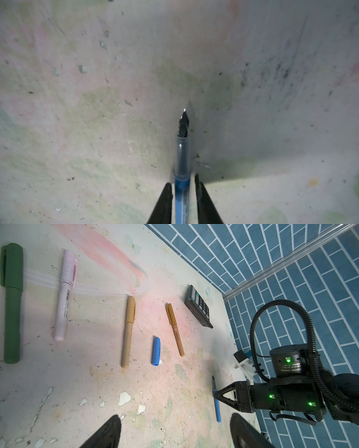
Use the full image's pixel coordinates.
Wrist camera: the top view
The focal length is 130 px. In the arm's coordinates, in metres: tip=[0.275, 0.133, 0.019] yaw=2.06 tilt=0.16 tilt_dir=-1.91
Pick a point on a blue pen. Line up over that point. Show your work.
Blue pen: pixel (182, 155)
Where the gripper would land: (181, 189)
Offset right in the picture ~ 0.001 m
Offset up in the picture ~ 0.027 m
Picture right, in the arm's axes = (cos(yaw), sin(yaw)) = (cos(2.06), sin(2.06)) = (-0.470, 0.883)
Picture up, in the arm's axes = (-sin(yaw), cos(yaw)) = (-0.883, -0.470)
Move = offset right * picture right + offset up * picture up = 0.001 * (-0.470, 0.883) + 0.027 * (-0.883, -0.470) = (-0.024, -0.012) m
Target = tip + move = (0.275, 0.133) + (-0.024, -0.012) = (0.251, 0.121) m
Distance to move = sqrt((-0.024)**2 + (-0.012)**2) = 0.027 m
Lined up before the move (within 0.02 m)? 0.027 >= 0.02, so no
